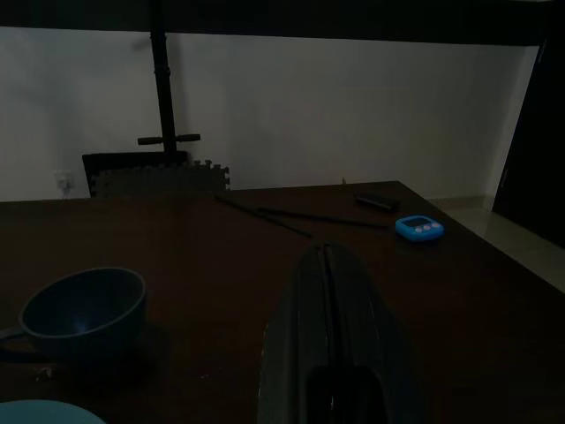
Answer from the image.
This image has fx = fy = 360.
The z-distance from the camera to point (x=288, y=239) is 54.3 cm.
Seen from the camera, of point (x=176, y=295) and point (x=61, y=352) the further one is point (x=176, y=295).
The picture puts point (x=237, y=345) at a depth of 34.5 cm.
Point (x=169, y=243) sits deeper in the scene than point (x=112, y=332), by 24.9 cm.
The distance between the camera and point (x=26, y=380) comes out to 30.7 cm.
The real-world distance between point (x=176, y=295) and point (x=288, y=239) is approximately 18.9 cm.
